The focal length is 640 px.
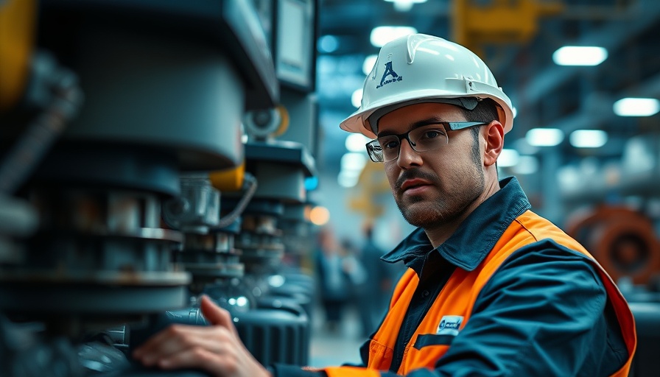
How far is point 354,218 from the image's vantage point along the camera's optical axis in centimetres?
1831

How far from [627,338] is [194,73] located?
83cm

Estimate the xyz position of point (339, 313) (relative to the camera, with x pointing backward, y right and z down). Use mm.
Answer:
(-7117, 103, 1395)

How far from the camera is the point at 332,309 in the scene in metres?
7.09

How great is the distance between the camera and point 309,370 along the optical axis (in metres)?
0.93

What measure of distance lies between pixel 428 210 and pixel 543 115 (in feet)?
31.9

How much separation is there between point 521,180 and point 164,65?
1394cm

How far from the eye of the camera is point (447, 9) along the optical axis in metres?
6.58

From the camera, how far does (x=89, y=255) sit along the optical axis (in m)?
0.66

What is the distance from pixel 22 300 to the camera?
63 cm

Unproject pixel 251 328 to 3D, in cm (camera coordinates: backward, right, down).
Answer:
(-143, -18, 31)

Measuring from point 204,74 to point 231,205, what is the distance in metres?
0.98

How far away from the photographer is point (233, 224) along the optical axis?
5.07 feet

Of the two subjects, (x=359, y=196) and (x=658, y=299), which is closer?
(x=658, y=299)

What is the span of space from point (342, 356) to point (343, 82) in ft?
19.3

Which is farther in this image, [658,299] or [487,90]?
[658,299]

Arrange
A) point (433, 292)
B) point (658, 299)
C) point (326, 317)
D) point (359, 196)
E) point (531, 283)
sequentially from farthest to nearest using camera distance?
point (359, 196)
point (326, 317)
point (658, 299)
point (433, 292)
point (531, 283)

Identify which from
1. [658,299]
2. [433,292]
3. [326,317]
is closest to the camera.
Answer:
[433,292]

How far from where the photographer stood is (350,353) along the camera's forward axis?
502 centimetres

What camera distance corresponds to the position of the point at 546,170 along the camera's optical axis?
1150 centimetres

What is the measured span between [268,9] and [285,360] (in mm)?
821

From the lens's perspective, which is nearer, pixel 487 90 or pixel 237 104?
pixel 237 104

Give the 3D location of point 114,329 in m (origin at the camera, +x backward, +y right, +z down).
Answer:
(-1.19, -0.40, 0.26)
